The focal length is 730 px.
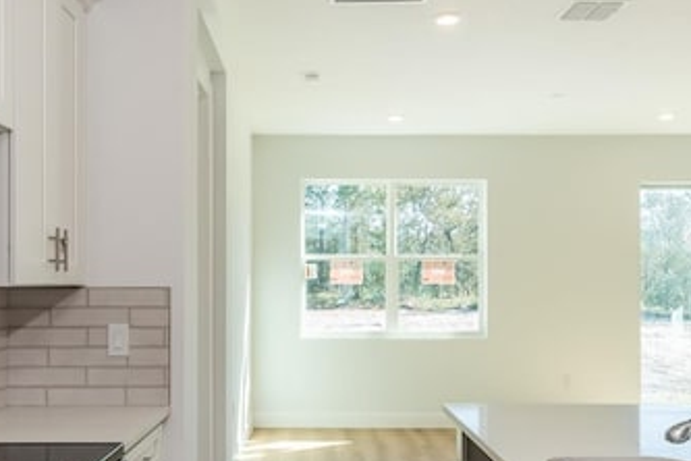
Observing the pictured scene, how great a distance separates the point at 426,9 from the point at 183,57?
147 centimetres

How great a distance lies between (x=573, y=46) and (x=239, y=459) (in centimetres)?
363

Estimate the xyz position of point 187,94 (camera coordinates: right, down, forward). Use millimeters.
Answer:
(-599, -510, 2763)

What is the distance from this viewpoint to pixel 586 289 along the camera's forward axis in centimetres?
686

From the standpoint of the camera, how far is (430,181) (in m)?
6.91

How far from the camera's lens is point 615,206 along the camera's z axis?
6.92m

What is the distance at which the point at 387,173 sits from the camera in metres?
6.87

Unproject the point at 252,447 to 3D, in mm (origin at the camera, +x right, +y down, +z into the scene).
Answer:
(-761, 1761, 5808)

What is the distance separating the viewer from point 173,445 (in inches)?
103

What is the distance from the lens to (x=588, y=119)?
629 centimetres

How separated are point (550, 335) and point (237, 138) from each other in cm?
366

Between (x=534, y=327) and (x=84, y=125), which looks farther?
(x=534, y=327)

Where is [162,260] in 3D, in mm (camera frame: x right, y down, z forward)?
(-679, 113, 2673)

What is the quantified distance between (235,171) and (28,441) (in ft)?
9.11

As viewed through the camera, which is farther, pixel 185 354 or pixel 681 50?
pixel 681 50

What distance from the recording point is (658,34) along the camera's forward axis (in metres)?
4.14

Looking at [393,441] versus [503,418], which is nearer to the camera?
[503,418]

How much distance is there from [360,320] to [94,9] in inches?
180

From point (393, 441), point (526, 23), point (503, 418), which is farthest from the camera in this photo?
point (393, 441)

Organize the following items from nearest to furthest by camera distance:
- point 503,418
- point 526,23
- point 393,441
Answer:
point 503,418
point 526,23
point 393,441

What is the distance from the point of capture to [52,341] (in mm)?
2624

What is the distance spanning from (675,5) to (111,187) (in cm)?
282

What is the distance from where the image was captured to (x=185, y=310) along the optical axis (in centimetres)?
270
